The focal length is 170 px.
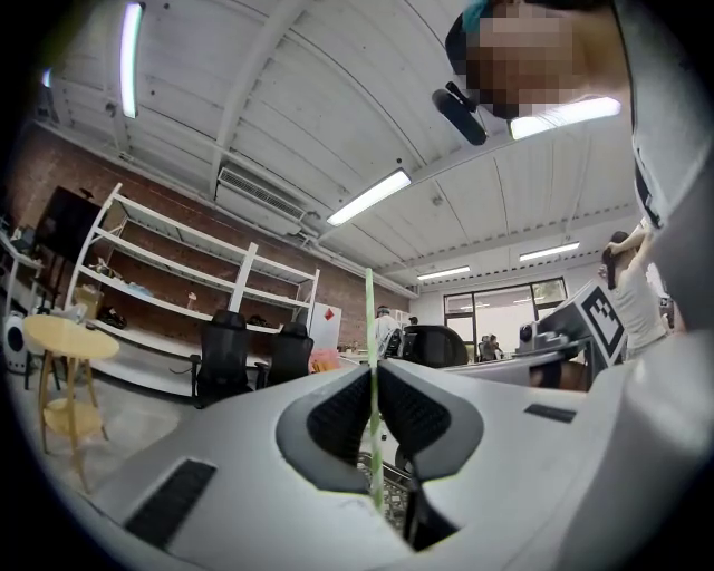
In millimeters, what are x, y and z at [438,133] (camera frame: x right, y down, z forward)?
(644, -1310, 1123)

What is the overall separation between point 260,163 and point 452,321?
519.8 centimetres

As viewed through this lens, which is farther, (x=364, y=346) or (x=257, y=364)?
(x=364, y=346)

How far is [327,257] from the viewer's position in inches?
113.72

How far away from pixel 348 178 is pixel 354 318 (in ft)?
8.249

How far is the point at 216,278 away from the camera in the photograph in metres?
1.357

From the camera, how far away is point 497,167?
1.280 m

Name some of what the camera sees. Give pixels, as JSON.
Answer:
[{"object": "straw", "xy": [370, 322]}]

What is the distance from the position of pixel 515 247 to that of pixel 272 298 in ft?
13.092

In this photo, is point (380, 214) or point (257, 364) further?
point (380, 214)

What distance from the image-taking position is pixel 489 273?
3670 millimetres

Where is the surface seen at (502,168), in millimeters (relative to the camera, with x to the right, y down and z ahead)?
(1431, -1183, 1267)

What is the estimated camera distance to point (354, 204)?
168.7 centimetres

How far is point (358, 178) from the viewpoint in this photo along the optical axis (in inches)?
68.31

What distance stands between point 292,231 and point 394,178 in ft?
5.432

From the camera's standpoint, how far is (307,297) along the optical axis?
2292mm

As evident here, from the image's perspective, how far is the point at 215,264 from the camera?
5.695ft

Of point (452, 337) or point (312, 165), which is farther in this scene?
point (312, 165)
